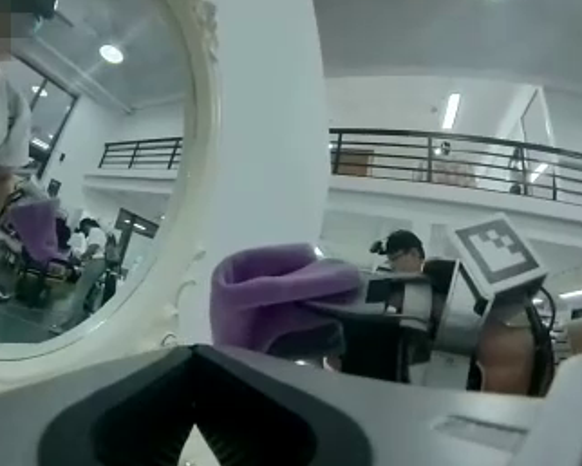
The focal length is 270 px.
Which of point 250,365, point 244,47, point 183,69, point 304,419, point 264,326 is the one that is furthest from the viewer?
point 244,47

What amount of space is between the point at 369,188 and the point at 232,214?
3397mm

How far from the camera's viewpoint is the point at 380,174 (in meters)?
4.059

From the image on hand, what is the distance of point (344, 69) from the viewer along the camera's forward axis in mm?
4530

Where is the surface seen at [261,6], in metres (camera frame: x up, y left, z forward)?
(0.619, 0.034, 0.630)

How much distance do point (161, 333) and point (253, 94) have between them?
58.1cm

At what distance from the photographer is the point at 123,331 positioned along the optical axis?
0.348 metres

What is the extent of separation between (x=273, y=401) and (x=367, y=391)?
2.8cm

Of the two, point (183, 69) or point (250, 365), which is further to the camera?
point (183, 69)

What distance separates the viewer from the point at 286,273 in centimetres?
25.0

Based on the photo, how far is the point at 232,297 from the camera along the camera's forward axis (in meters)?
0.213

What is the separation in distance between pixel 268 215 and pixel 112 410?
2.609ft

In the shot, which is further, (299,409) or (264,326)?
(264,326)

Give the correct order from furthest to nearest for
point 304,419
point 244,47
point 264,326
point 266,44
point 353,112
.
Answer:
1. point 353,112
2. point 266,44
3. point 244,47
4. point 264,326
5. point 304,419

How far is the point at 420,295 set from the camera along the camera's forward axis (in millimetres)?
205

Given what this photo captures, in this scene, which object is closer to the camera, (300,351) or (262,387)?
(262,387)

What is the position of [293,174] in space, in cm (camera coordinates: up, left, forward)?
(22.1, -1.5, 105.6)

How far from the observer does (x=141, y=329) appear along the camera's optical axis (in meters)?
0.382

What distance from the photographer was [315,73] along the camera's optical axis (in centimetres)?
130.3

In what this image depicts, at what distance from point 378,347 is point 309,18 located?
1.460 metres

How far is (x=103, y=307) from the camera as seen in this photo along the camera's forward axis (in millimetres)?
337

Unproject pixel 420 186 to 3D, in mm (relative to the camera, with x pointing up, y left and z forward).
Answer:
(562, -1680, 3638)

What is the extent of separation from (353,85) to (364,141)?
3.757ft
